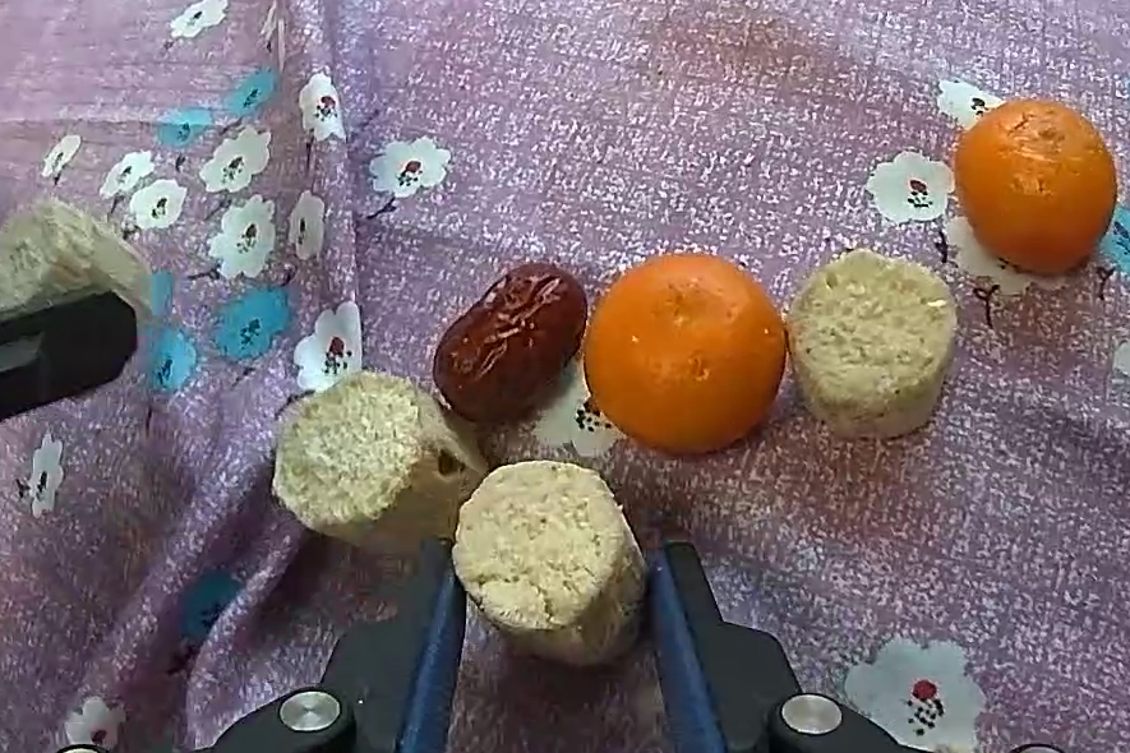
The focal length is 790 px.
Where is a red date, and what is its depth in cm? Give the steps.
Position in the image: (511, 341)
Edges: (448, 409), (581, 284)
Apparent span = √((581 − 448)² + (409 − 284)²) = 183 px
Real span ≈ 3.3 cm
Depth = focal length × real span ÷ apparent span = 790 × 3.3 ÷ 183 = 14.2 cm
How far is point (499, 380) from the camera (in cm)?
13.7
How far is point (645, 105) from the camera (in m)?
0.176
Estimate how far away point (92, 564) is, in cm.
16.0
